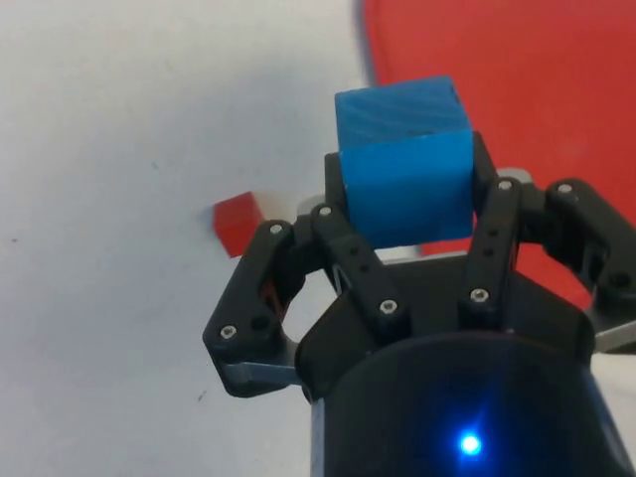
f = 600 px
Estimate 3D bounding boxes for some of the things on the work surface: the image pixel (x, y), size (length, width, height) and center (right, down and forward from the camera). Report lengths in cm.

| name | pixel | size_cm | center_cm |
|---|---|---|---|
| red cube | [236, 220] | [3.2, 2.8, 3.0] | [-5.3, -1.2, 42.1] |

